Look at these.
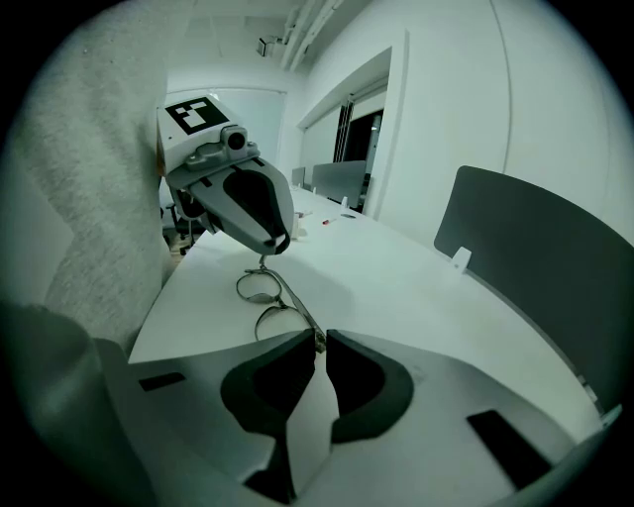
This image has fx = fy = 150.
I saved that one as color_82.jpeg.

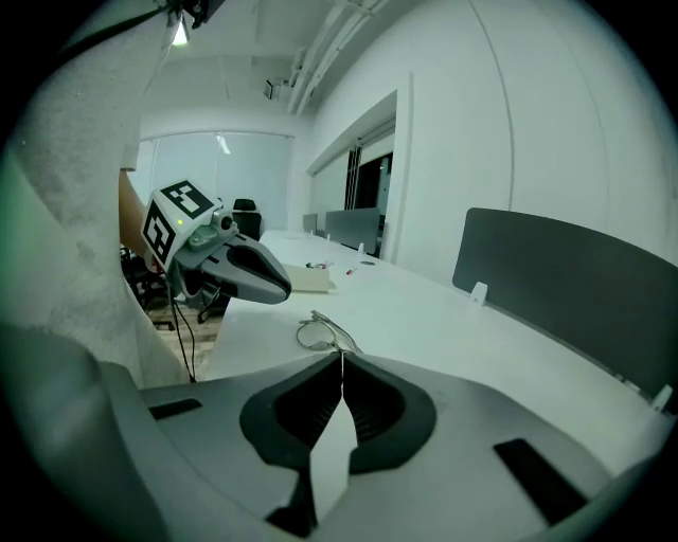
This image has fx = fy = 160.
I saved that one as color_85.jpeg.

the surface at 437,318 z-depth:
30.0 cm.
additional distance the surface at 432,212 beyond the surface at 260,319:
36.4 cm.
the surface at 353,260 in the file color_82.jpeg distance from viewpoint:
28.2 cm.
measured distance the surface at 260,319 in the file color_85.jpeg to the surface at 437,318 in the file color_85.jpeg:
34.3 cm.
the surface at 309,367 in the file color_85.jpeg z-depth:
8.3 cm.
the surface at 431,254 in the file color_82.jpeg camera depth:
37.7 cm.
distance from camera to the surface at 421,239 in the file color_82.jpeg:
53.8 cm.
